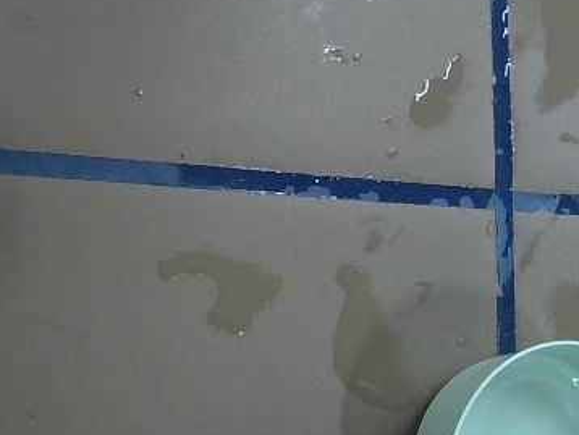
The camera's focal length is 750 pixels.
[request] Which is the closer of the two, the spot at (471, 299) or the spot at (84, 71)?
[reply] spot at (84, 71)
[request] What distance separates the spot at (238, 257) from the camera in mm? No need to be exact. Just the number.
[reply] 317
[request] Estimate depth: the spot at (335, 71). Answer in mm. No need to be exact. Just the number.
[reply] 342
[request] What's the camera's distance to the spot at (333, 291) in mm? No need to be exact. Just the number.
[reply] 332
